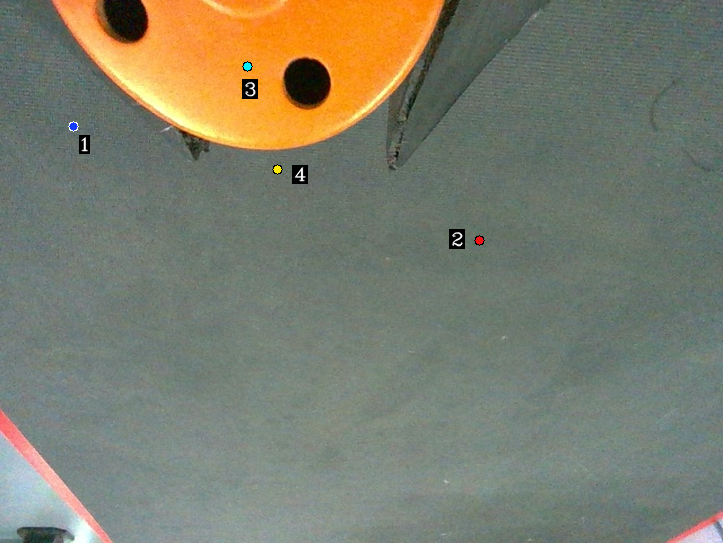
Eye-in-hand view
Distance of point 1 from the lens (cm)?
~30.9 centimeters.
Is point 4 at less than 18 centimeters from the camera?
No.
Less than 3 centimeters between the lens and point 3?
No.
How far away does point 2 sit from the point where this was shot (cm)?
~39.2 centimeters.
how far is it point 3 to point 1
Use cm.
~31.3 centimeters.
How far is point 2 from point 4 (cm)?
~18.4 centimeters.
